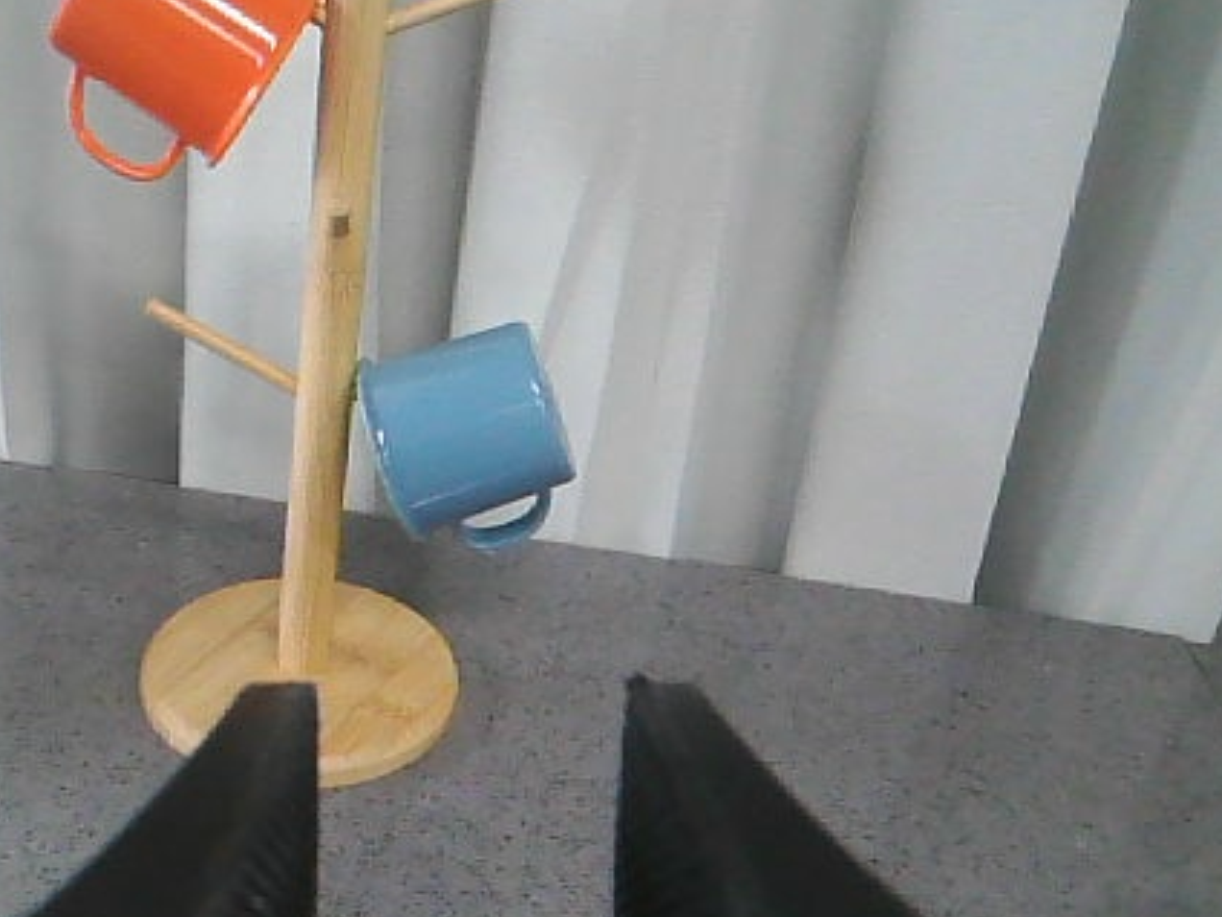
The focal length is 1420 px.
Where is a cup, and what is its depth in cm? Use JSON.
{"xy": [465, 425], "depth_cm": 52.5}
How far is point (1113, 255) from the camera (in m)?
0.65
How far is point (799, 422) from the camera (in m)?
0.71
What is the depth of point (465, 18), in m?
0.65
